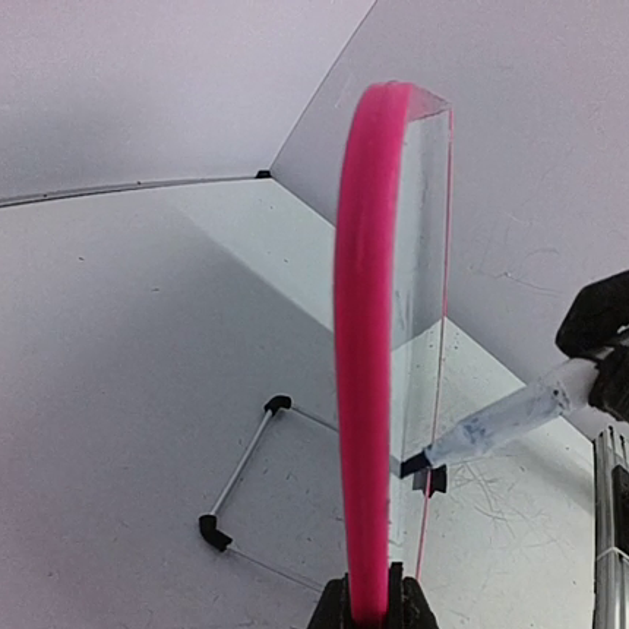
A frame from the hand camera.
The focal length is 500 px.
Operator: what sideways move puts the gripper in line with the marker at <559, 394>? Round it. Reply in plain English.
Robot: Taken left-right from the claw, the marker at <559, 394> is located 4 cm to the right.
